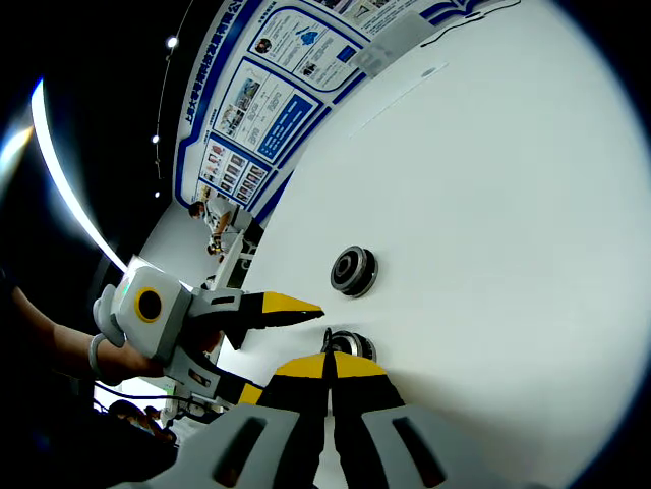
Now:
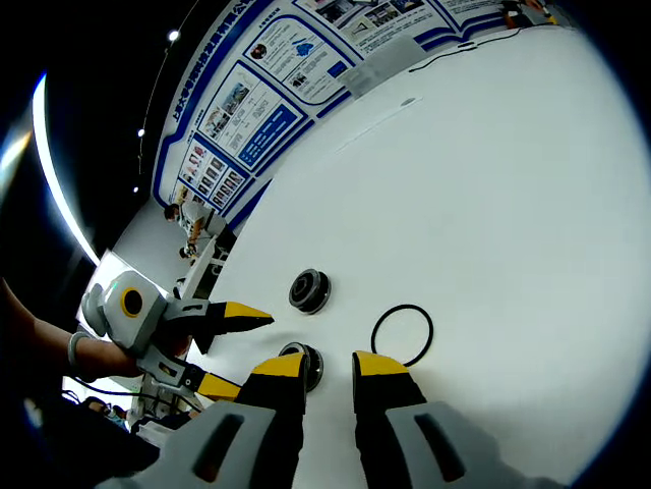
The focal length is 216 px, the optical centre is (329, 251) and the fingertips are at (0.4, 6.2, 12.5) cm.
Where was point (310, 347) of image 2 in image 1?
[361, 336]
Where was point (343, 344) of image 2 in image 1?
[394, 331]
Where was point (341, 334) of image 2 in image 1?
[392, 319]
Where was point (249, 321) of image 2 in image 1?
[293, 315]
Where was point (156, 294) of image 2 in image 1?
[178, 289]
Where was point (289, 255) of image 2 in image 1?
[327, 235]
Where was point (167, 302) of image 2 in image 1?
[192, 294]
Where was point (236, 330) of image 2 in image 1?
[277, 325]
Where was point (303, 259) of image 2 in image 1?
[344, 239]
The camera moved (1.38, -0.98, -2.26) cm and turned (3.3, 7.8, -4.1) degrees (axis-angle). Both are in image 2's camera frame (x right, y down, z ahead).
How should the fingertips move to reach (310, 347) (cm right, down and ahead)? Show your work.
In image 1: (361, 336)
Lens distortion: too large to triangulate
Estimated depth ~ 16.3 cm
Right of the camera ~ -1.5 cm
Down from the camera ~ 7.8 cm
From the fingertips = (right, down, depth) - fingertips = (-1.5, 7.8, 16.3) - (0.4, 6.2, 12.5) = (-1.9, 1.6, 3.8) cm
Would the fingertips close on that exact spot? no
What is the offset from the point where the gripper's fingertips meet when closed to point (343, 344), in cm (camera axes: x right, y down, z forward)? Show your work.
In image 1: (394, 331)
Lens distortion: too large to triangulate
Estimated depth ~ 15.4 cm
Right of the camera ~ 1.0 cm
Down from the camera ~ 7.1 cm
From the fingertips = (right, down, depth) - fingertips = (1.0, 7.1, 15.4) - (0.4, 6.2, 12.5) = (0.6, 0.9, 2.9) cm
Would the fingertips close on that exact spot? no
